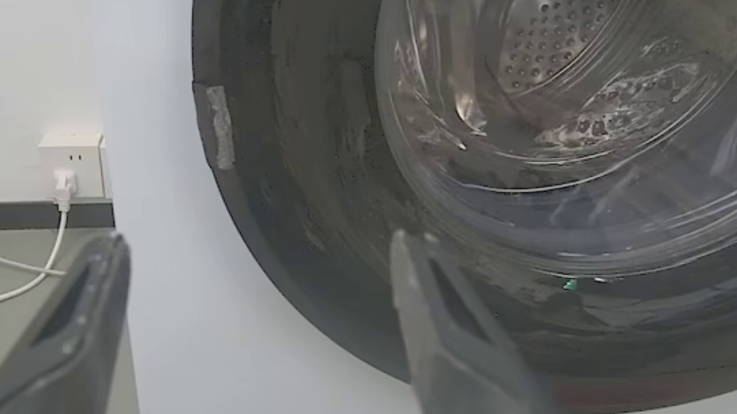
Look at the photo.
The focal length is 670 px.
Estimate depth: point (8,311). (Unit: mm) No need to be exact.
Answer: 902
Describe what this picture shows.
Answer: Two dark gripper fingers reach toward the round, dark-rimmed glass door of a white front-loading washing machine, with a power outlet and a plugged-in white cord at the left.
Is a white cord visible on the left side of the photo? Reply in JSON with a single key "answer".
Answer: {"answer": "yes"}
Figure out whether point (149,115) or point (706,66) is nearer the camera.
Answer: point (149,115)
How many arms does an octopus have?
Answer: An octopus has eight arms.
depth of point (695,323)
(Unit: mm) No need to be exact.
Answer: 477
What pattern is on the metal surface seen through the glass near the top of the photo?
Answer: Rows of small round dots
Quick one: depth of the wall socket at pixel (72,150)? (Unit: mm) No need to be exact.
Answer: 1018
